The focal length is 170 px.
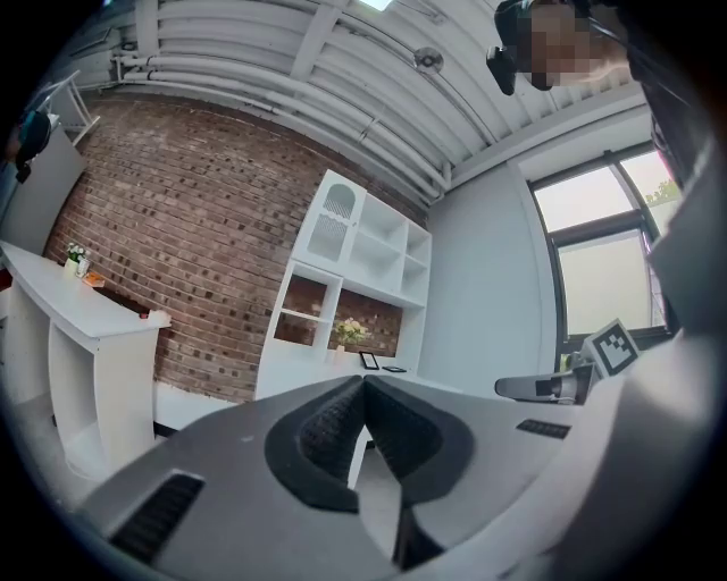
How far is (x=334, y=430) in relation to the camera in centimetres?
7.1

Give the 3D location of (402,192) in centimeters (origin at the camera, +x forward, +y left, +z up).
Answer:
(178.2, -44.8, 110.1)

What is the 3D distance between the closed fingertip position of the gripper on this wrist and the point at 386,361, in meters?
1.264

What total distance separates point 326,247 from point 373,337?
799 mm

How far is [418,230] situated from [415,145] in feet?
3.506

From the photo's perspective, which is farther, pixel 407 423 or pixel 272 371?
pixel 272 371

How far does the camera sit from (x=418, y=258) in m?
1.434

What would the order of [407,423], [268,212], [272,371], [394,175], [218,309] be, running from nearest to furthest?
[407,423], [272,371], [218,309], [268,212], [394,175]

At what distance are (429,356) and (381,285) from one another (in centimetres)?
78.6

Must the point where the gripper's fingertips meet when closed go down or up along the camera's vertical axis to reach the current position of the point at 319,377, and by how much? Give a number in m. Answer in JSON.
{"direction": "down", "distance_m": 0.322}

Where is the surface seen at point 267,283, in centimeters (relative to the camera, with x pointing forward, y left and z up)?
(98.6, 59.7, 3.3)

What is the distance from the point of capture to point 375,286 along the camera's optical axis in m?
1.028

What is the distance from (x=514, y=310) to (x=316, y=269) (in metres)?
1.283

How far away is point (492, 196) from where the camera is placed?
126.8 centimetres

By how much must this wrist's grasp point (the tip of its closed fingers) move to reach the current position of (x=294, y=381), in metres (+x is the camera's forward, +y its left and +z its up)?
(0.428, 0.250, -0.277)

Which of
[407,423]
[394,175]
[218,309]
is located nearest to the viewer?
[407,423]

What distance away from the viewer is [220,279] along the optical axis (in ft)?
2.758

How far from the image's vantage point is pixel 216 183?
0.836m

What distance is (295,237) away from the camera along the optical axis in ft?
3.649

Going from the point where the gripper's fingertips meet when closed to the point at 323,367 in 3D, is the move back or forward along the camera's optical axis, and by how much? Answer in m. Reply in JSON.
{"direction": "forward", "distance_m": 0.744}

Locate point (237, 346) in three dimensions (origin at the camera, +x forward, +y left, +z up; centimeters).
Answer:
(84.7, 73.5, -34.3)

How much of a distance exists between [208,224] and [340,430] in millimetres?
1294

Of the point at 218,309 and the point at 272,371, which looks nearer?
the point at 272,371

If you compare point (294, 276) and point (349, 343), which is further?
point (349, 343)

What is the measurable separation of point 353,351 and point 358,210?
38.74 inches

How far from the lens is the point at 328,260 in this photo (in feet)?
2.876

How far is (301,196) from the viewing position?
1160 millimetres
